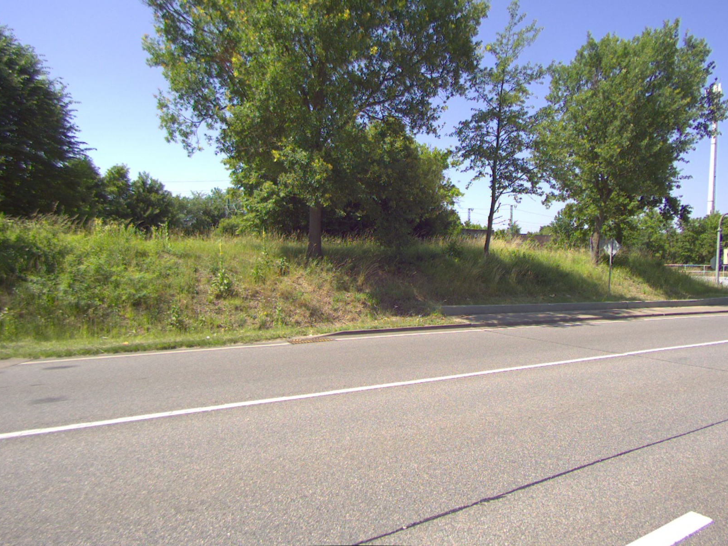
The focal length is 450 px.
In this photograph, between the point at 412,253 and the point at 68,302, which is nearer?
the point at 68,302

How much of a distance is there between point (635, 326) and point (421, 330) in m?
7.13

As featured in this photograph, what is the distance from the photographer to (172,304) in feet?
38.0

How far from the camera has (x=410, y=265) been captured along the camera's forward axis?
61.3 ft

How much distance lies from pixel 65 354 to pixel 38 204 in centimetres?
1524

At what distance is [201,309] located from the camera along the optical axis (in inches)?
483

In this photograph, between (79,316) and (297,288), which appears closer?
(79,316)

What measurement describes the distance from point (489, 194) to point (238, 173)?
1534cm

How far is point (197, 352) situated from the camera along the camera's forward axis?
26.3ft

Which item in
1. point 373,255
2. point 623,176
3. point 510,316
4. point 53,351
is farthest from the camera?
point 623,176

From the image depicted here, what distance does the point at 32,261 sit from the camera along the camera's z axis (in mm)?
11942

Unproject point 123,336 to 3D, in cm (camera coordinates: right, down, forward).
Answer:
(-501, 128, 929)

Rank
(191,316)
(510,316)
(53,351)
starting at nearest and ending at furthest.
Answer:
(53,351)
(191,316)
(510,316)

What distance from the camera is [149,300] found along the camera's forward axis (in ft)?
38.8

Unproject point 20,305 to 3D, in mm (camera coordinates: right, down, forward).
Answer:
(-7966, 715, 10372)

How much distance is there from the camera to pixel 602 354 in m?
8.59

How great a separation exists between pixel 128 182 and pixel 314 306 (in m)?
43.9

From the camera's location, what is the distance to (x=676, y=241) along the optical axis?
5741cm

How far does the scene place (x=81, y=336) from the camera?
31.0 ft

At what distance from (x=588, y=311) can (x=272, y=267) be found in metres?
11.3

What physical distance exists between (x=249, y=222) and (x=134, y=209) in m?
28.6

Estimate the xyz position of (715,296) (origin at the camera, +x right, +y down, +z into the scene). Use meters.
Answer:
(18.69, 1.21, 23.89)

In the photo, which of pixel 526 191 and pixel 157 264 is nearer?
pixel 157 264
